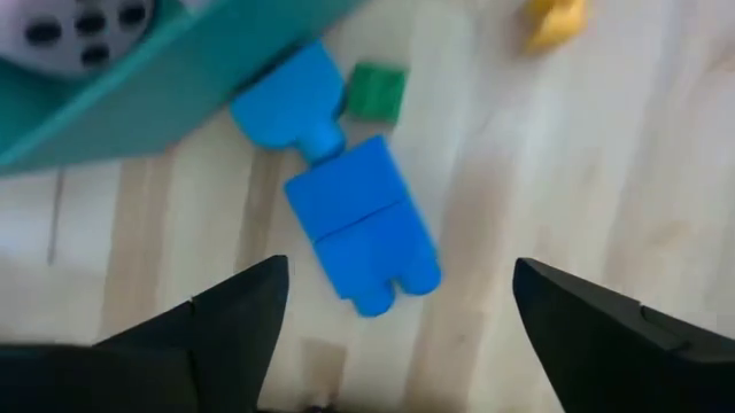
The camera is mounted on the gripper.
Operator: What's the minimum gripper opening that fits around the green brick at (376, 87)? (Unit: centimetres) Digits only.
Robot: 3.3
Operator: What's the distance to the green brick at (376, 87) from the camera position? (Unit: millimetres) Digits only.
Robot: 223
